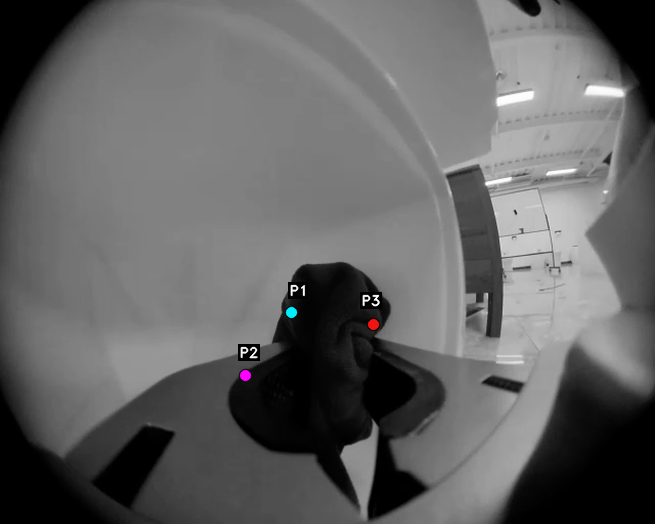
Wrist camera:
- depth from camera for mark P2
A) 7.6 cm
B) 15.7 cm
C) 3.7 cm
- C
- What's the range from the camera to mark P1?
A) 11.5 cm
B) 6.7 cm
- B
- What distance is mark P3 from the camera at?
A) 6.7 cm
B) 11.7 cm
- A
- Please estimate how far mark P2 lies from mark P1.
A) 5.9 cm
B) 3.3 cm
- B
